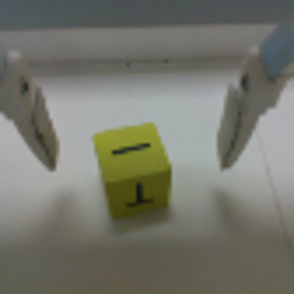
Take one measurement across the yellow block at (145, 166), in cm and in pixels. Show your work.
Physical size ≈ 3.3 cm
Edges: (102, 176), (170, 161)
Apparent size = √((170 − 102)² + (176 − 161)²) = 70 px
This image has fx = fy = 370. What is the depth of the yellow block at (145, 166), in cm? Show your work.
Distance from the camera = focal length × physical size / apparent size = 370 × 3.3 / 70 = 17.4 cm
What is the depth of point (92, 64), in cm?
29.0
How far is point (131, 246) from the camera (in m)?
0.20
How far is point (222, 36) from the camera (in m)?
0.28
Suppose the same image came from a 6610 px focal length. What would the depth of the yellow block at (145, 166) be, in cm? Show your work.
Distance from the camera = focal length × physical size / apparent size = 6610 × 3.3 / 70 = 311.6 cm
